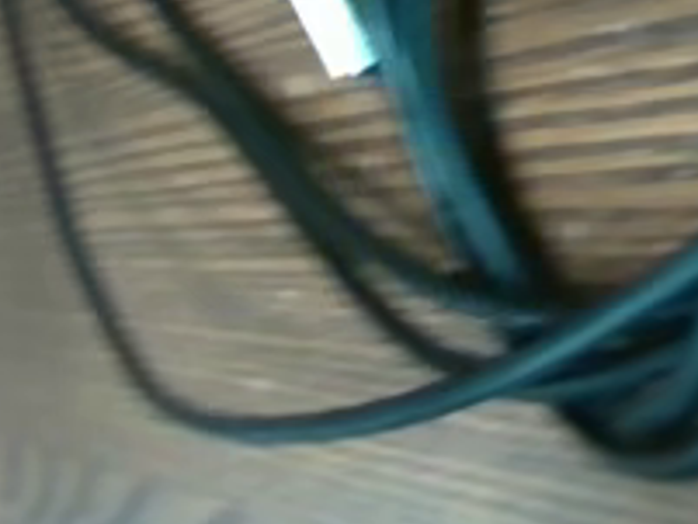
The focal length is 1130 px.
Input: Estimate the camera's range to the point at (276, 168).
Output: 7.3 in, roughly.
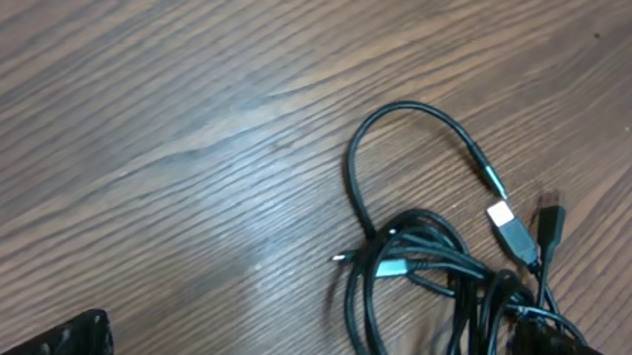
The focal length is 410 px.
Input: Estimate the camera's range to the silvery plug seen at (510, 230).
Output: 10.1 in, roughly.
